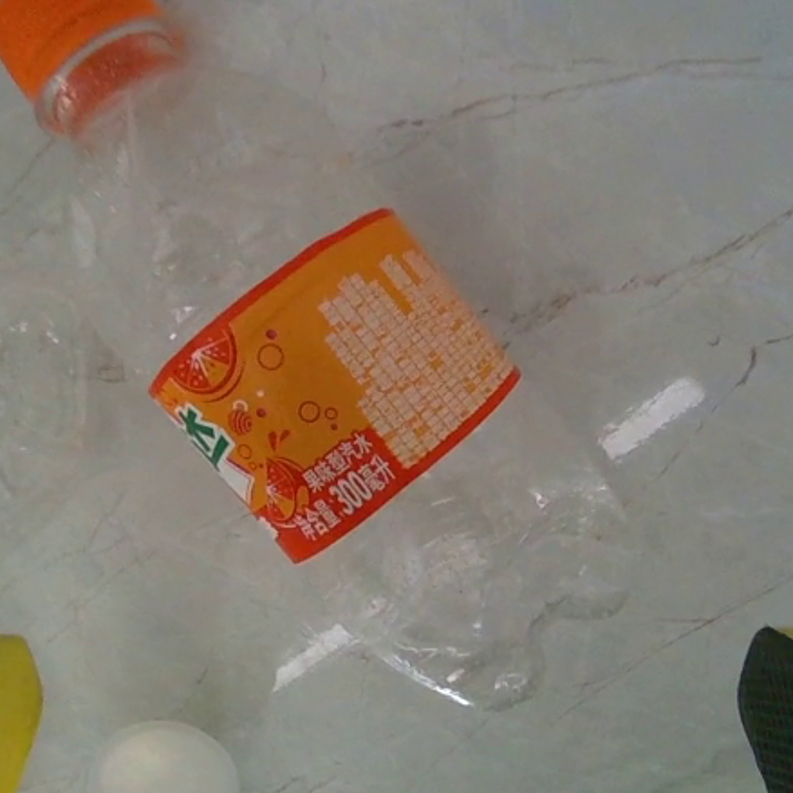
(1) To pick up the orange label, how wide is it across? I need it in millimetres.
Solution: Approx. 53 mm
